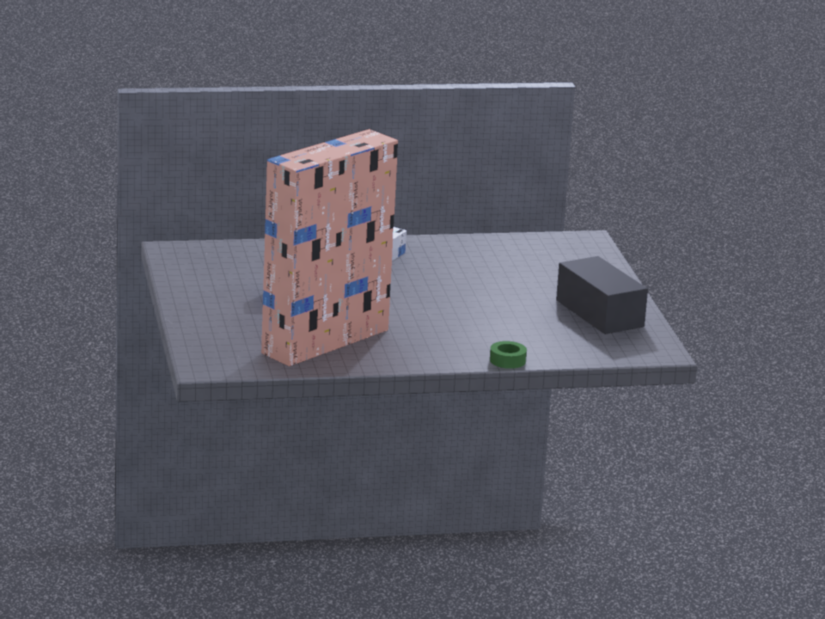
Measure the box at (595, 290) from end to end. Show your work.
True size ≈ 15.6 cm
Opposite edges: (559, 266), (644, 323)
Size in the image = √((644 - 559)² + (323 - 266)²) = 102 px
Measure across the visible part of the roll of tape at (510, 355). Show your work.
True size ≈ 5.0 cm
Opposite edges: (490, 355), (526, 355)
Size in the image = 526 - 490 = 36 px
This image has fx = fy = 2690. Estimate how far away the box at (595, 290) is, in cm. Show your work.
Depth = focal length · true size / size in the image = 2690 · 15.6 / 102 = 411.4 cm
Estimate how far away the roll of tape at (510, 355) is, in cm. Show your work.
Depth = focal length · true size / size in the image = 2690 · 5.0 / 36 = 373.6 cm
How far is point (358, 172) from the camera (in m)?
3.70
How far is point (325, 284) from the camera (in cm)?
372.0
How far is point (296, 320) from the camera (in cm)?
370.1
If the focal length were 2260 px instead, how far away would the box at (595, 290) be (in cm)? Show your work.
Depth = focal length · true size / size in the image = 2260 · 15.6 / 102 = 345.6 cm
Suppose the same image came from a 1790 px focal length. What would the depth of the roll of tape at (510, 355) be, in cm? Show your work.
Depth = focal length · true size / size in the image = 1790 · 5.0 / 36 = 248.6 cm
